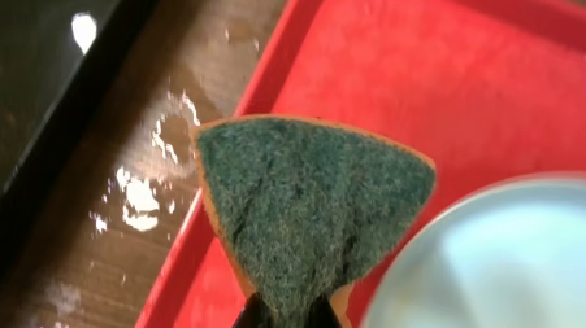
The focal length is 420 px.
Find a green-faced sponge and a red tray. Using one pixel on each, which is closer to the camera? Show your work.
Green-faced sponge: pixel (317, 189), depth ≈ 9.2 cm
Red tray: pixel (424, 52), depth ≈ 22.2 cm
Compare the depths: 9.2 < 22.2
Closer: green-faced sponge
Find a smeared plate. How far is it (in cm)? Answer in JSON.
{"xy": [539, 301], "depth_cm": 19.9}
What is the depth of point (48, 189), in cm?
20.2
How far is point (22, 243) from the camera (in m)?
0.20
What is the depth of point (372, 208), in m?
0.09
